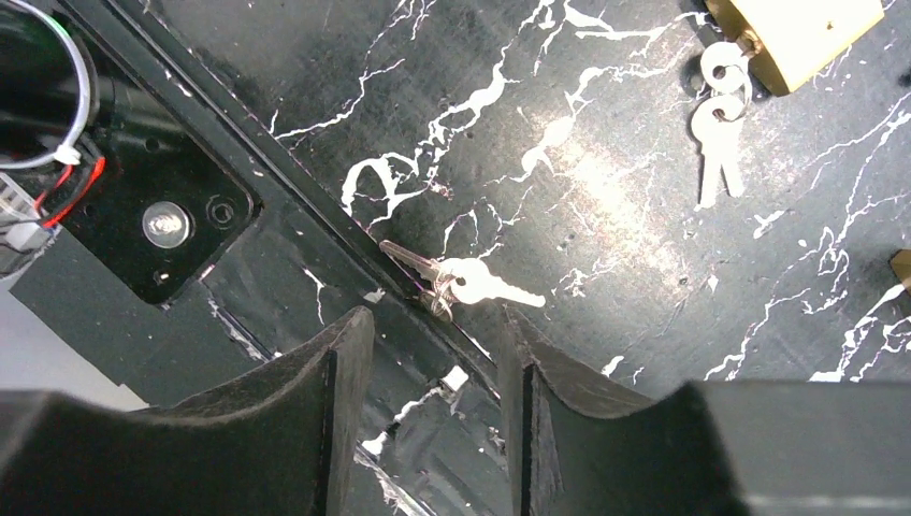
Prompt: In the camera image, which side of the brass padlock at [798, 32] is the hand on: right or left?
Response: left

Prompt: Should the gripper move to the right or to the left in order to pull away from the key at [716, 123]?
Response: left

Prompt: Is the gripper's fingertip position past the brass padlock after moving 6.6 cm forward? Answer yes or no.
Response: no

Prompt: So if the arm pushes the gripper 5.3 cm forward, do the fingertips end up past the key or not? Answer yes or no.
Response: no

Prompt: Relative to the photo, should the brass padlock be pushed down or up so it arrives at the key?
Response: down

